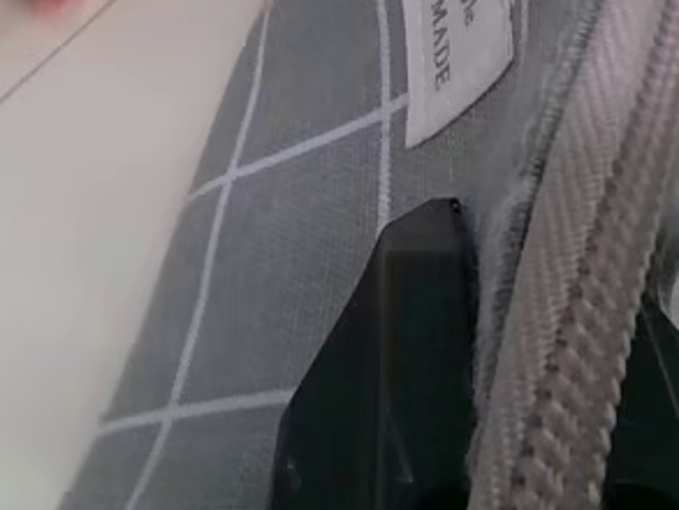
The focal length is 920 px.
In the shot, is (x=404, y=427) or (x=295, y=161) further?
(x=295, y=161)

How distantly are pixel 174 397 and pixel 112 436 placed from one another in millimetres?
14

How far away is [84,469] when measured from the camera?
139mm

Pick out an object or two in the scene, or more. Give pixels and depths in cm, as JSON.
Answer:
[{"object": "grid pouch", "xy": [351, 205], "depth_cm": 11.8}]

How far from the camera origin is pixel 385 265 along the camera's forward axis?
76 mm

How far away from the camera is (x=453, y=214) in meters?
0.086

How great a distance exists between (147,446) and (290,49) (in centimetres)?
6.5

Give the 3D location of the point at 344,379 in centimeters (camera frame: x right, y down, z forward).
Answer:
(0.0, 0.9, 7.0)

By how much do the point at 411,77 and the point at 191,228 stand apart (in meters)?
0.056

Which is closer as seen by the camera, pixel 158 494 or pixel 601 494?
pixel 601 494

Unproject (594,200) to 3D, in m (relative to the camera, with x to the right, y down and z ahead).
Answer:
(0.018, -0.004, 0.065)

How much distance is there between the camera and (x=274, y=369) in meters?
0.118

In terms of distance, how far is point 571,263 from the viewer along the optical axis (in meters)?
0.063

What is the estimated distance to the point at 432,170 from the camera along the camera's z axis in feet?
0.348

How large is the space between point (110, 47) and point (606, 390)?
0.200 metres

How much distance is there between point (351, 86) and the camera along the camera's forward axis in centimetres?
12.8

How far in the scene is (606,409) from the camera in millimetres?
61

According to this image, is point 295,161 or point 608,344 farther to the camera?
point 295,161
